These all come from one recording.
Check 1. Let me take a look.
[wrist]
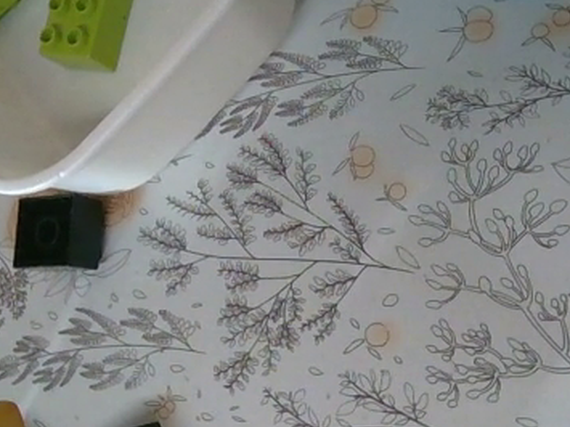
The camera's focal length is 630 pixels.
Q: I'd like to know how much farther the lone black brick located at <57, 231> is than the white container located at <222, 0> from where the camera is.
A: Roughly 6.5 cm
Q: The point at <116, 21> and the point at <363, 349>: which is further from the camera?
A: The point at <116, 21>
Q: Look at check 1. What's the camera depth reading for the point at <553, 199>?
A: Roughly 22.0 cm
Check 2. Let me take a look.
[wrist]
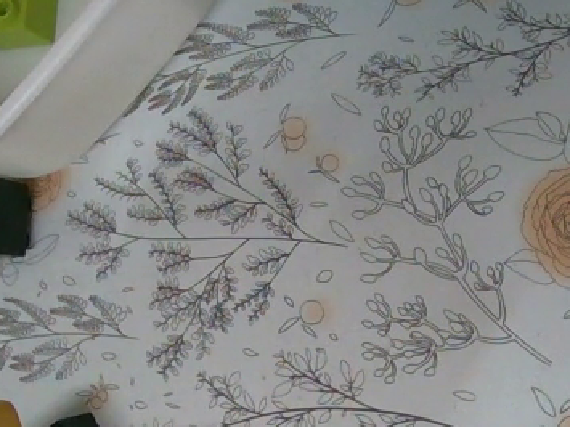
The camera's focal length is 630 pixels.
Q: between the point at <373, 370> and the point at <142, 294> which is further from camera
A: The point at <142, 294>
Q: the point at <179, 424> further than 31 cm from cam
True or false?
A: False
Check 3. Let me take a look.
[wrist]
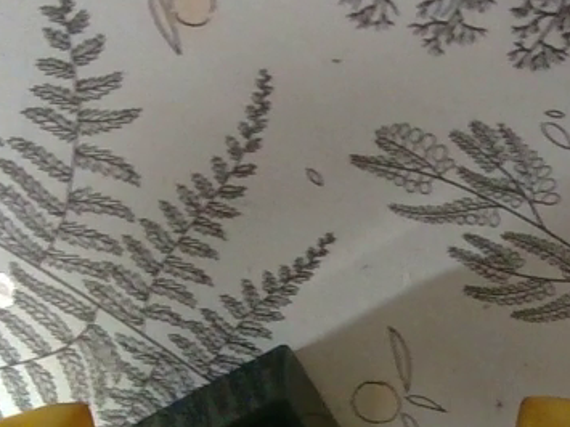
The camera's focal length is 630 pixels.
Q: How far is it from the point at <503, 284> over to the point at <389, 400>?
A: Roughly 2.8 cm
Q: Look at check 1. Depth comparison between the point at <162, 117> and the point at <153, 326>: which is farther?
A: The point at <153, 326>
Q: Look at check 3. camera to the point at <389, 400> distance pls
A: Roughly 10.9 cm
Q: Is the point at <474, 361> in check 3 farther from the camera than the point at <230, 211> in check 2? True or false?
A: False
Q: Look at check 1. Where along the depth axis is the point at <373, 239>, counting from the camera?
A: Roughly 24.2 cm
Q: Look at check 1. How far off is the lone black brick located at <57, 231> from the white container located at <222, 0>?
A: Roughly 12.8 cm
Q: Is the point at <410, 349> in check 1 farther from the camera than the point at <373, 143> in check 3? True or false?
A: True
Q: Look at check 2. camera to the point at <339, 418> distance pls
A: Roughly 21.9 cm
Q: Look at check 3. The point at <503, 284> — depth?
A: Roughly 10.4 cm
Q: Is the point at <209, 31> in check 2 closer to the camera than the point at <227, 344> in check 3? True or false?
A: False
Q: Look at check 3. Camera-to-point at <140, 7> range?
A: Roughly 9.7 cm
